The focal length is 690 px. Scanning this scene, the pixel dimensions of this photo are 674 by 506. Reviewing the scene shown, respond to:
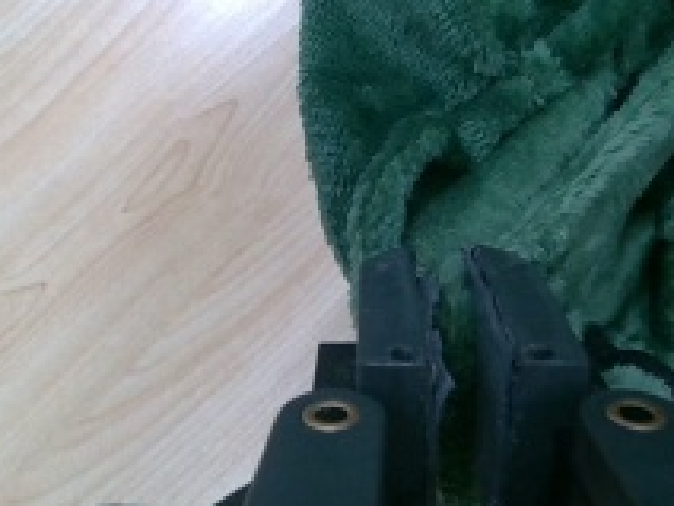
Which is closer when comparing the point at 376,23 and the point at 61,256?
the point at 376,23

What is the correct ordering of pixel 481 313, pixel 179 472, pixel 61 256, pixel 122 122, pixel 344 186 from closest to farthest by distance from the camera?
1. pixel 481 313
2. pixel 344 186
3. pixel 179 472
4. pixel 61 256
5. pixel 122 122

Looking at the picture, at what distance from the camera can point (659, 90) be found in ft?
0.414

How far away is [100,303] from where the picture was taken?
0.800ft

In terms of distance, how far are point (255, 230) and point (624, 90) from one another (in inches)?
5.76

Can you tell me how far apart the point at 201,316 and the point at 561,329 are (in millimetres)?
173

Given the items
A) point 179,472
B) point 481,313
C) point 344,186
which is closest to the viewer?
point 481,313

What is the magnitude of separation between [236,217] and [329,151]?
0.474 feet

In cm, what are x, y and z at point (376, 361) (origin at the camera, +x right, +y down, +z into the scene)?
(0.5, 1.2, 7.6)

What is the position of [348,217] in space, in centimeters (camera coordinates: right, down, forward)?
(0.2, -0.5, 10.8)

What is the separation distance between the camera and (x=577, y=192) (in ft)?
0.343

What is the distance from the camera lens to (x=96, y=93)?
0.940ft

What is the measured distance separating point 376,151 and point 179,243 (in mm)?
154

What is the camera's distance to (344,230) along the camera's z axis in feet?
0.357

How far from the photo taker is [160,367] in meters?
0.230

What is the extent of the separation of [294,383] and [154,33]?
167 mm

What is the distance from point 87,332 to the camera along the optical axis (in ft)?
0.786

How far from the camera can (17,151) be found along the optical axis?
0.913ft

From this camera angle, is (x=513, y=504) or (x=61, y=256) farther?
(x=61, y=256)

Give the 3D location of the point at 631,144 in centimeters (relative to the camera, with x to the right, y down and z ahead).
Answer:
(5.4, -2.0, 12.3)

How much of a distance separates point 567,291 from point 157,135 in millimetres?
206

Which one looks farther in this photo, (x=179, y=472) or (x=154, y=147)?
(x=154, y=147)

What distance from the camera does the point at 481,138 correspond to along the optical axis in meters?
0.109
